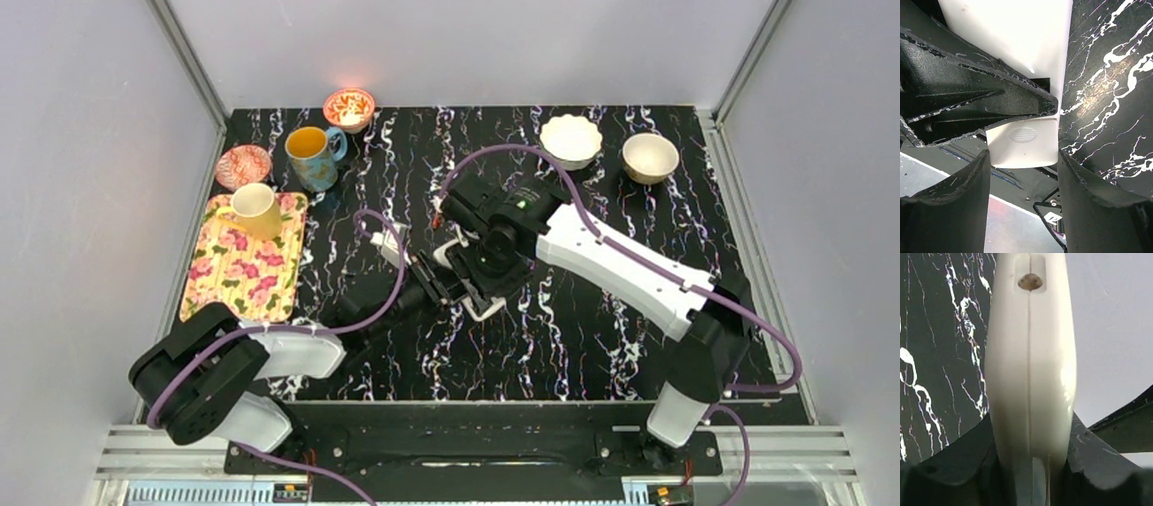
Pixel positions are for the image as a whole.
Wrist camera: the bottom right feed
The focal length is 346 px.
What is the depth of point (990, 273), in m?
0.521
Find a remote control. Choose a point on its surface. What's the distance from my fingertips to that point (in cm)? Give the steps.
Where the fingertips would meet: pixel (1032, 408), depth ≈ 14.9 cm
Remote control: pixel (1028, 351), depth ≈ 6.2 cm
Ahead = object depth − fingertip depth = 6.2 − 14.9 = -8.7 cm
Right of the fingertips ≈ 0.0 cm
Down from the fingertips ≈ -2.1 cm
Straight-line distance = √(ahead² + right² + down²) = √((-8.7)² + 0.0² + (-2.1)²) = 8.9 cm
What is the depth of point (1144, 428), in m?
0.165
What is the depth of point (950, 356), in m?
0.380
